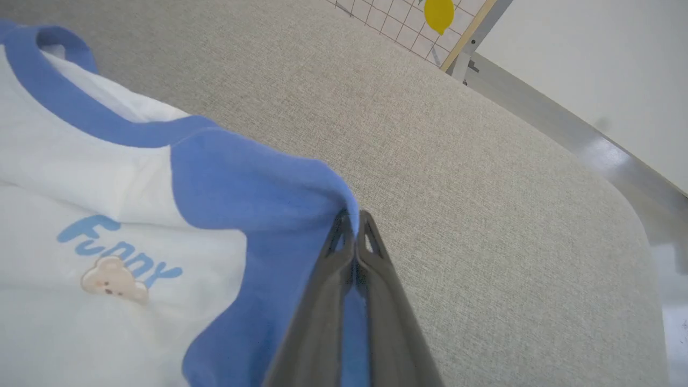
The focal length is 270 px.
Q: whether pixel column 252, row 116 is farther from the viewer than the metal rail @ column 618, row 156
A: No.
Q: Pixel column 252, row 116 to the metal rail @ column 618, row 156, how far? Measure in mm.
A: 1216
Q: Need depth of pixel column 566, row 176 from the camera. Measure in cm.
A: 26.5
